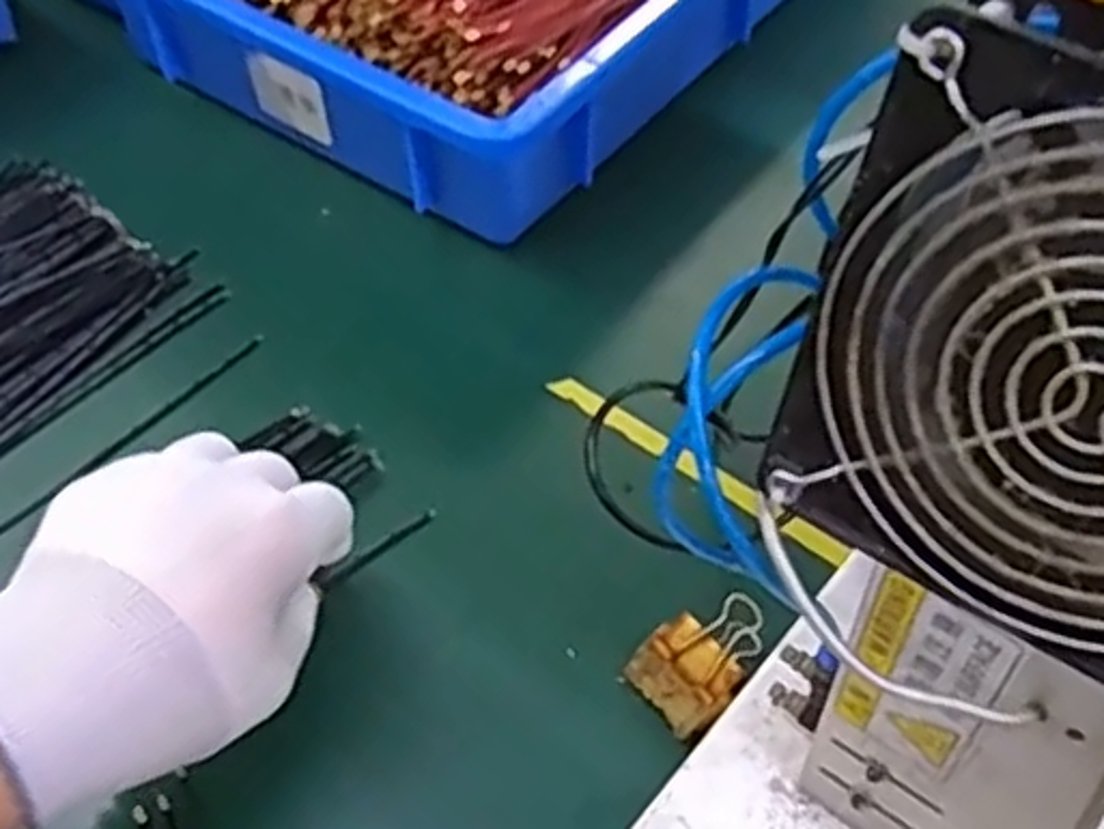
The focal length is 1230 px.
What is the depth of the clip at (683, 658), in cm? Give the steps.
Endpoints: (652, 709), (757, 604)
Real span: about 5.3 cm
Span in the image = sqrt((757 - 652)^2 + (709 - 604)^2) = 148 px
Depth = focal length * real span / span in the image = 1230 * 5.3 / 148 = 44.0 cm
